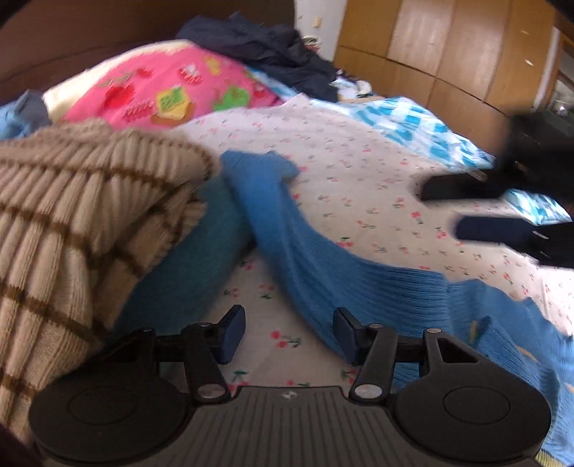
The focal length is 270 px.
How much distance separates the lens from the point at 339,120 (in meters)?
0.503

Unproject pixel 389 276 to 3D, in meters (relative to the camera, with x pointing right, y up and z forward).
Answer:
(0.071, -0.019, 0.180)

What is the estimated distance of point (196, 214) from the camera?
0.481 feet

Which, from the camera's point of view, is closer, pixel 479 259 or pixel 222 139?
pixel 479 259

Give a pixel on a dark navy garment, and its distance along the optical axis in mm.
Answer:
[273, 47], 484 mm

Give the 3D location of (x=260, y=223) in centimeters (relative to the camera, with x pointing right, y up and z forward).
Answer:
(-1.9, 1.7, 17.9)

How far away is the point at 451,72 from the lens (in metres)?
1.422

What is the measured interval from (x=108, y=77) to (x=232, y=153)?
0.952 ft

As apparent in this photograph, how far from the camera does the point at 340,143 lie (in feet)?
1.348

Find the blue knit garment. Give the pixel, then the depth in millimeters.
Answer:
(323, 252), 200 millimeters

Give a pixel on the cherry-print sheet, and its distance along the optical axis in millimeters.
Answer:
(359, 169), 358 millimeters

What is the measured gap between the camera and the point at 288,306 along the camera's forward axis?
182 mm

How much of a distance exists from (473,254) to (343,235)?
19.1 cm

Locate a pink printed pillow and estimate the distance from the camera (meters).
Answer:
(169, 90), 0.330 meters

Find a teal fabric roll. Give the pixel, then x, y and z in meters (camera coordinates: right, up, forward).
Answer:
(190,259), at (-0.057, -0.006, 0.149)

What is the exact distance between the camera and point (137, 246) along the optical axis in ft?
0.307

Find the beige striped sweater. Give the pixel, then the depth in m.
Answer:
(79, 223), 0.062 m

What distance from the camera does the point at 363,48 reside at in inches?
65.09

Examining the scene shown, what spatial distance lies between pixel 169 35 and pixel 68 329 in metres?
0.840

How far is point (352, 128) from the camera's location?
1.610ft

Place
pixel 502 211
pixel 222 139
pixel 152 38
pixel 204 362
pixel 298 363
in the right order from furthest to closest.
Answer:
pixel 152 38, pixel 502 211, pixel 222 139, pixel 298 363, pixel 204 362
